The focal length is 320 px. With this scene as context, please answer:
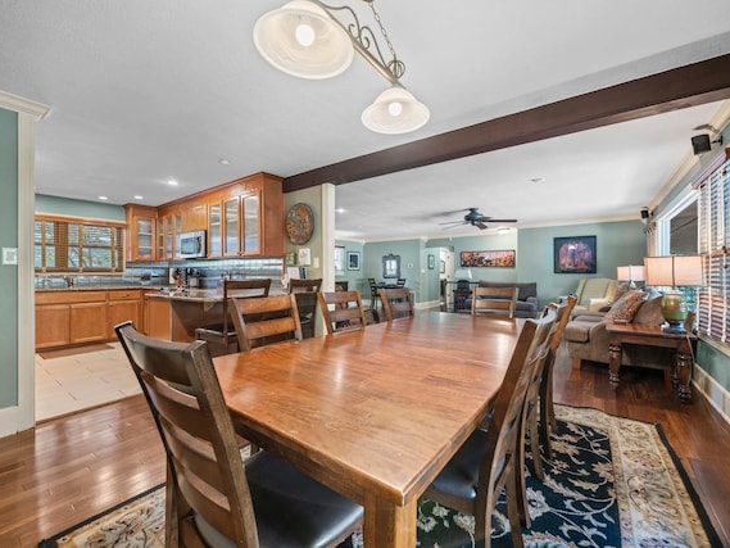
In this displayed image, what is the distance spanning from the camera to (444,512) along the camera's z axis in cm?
145

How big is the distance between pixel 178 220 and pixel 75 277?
1.84 metres

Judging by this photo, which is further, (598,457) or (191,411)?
(598,457)

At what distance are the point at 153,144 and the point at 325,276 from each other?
208 cm

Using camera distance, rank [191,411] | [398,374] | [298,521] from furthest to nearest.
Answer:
[398,374] → [298,521] → [191,411]

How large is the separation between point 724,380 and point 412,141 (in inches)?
122

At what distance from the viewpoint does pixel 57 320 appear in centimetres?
441

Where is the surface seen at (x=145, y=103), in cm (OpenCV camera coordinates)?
(-153, -119, 227)

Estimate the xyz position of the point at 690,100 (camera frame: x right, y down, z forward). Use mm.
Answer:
(1908, -1015, 1833)

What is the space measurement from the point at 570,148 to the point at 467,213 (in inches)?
132

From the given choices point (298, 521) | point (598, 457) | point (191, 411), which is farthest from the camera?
point (598, 457)

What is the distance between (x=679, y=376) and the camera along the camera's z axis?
2630 millimetres

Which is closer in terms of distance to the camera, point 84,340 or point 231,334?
point 231,334

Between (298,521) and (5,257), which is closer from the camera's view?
(298,521)

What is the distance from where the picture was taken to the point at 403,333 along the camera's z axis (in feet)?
6.18

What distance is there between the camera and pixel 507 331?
1.90 m

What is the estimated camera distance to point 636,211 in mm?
5982

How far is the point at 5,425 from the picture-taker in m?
2.20

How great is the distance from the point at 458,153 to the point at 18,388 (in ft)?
12.1

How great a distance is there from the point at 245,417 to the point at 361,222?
6.78m

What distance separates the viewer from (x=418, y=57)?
5.78 ft

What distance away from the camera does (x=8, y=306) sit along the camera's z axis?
2265mm

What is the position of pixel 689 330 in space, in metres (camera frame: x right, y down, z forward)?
(3.24, 0.56, 3.13)
